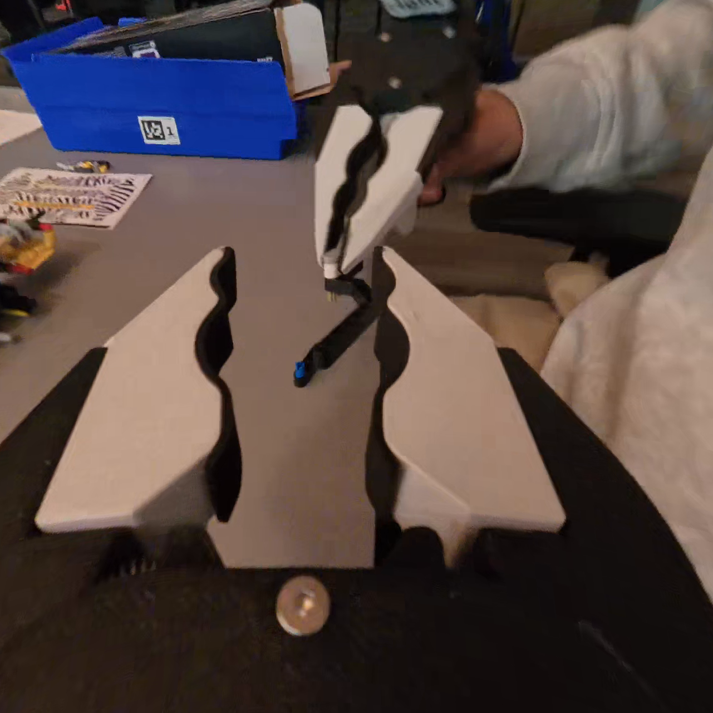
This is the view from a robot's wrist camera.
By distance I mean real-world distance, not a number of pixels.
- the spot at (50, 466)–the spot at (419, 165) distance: 21.5 cm.
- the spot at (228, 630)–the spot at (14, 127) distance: 67.7 cm.
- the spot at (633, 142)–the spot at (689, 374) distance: 20.9 cm.
